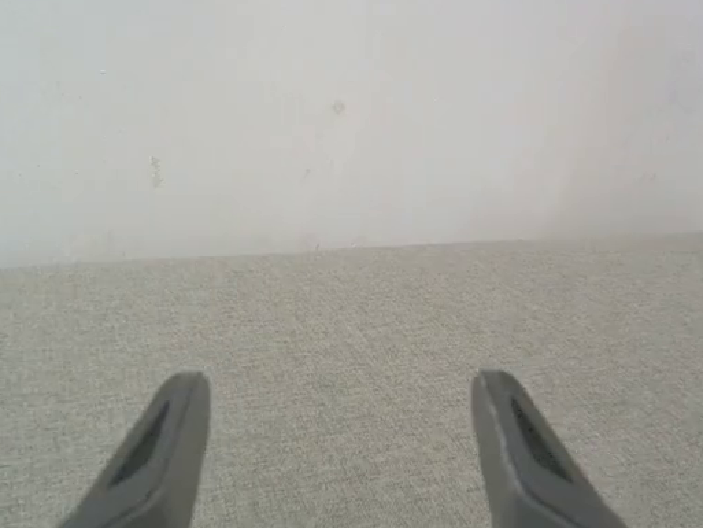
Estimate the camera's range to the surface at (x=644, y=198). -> About 626 mm
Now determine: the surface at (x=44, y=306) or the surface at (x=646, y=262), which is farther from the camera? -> The surface at (x=646, y=262)
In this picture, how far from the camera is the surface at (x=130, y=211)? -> About 467 mm
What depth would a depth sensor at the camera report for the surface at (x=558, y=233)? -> About 612 mm
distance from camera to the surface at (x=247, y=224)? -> About 503 mm
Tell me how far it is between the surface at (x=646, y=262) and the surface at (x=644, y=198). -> About 282 mm
